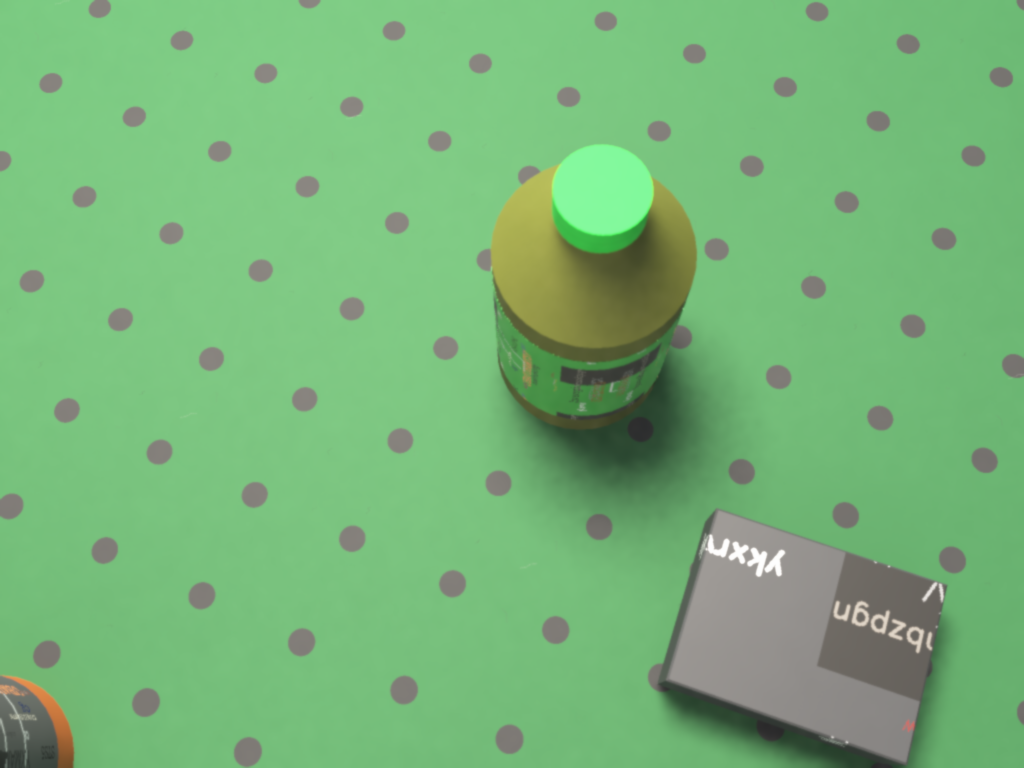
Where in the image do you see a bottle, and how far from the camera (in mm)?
(589, 287), 348 mm

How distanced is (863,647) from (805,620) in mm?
22

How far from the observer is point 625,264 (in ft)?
1.131

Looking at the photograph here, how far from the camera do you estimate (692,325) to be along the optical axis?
47.0 cm

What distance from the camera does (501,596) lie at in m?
0.435

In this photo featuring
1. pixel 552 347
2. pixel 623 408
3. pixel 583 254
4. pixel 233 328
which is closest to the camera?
pixel 583 254

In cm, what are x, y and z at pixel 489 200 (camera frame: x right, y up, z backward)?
(-1.0, 8.2, -48.9)

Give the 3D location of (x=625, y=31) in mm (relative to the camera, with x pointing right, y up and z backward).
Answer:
(53, 165, -515)

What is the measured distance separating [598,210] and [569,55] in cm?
21.0

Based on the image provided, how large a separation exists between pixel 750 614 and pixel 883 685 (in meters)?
0.053

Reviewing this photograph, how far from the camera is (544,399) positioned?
16.85 inches

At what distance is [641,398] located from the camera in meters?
0.448

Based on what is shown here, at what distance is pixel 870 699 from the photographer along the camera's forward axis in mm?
393

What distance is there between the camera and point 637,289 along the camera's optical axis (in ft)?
1.153

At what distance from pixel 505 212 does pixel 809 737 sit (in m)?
0.227

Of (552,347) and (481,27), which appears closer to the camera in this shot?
(552,347)

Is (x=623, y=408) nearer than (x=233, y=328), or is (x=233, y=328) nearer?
(x=623, y=408)

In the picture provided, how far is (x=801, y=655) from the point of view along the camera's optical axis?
398mm
